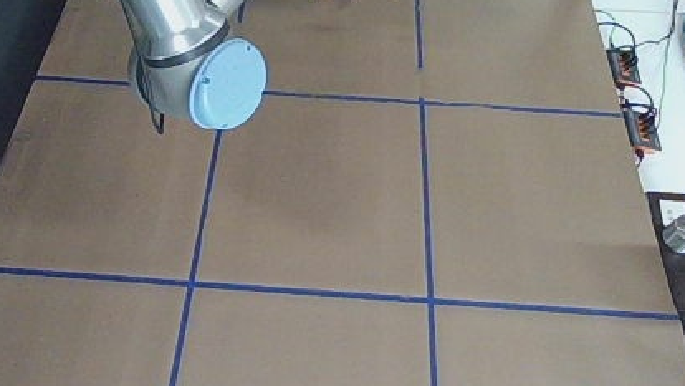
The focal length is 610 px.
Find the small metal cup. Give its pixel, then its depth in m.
(680, 234), 1.083 m
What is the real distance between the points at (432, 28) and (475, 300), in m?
0.606
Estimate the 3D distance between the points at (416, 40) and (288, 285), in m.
0.611
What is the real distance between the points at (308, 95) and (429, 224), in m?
0.357
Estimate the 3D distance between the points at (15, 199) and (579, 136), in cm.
107.3
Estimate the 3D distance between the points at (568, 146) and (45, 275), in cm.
98.1
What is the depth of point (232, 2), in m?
0.939
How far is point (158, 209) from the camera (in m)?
1.101
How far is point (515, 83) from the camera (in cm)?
126.7
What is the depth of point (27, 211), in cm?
109.8
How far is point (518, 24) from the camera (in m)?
1.365
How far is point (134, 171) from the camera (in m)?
1.147
